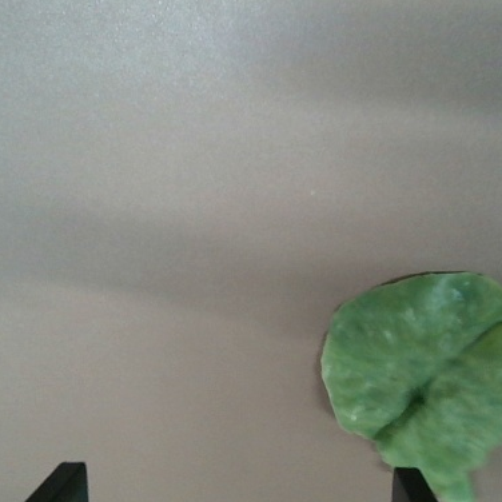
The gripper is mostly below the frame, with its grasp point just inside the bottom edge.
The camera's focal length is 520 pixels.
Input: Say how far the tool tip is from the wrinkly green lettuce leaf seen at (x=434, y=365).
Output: Approximately 13.8 centimeters.
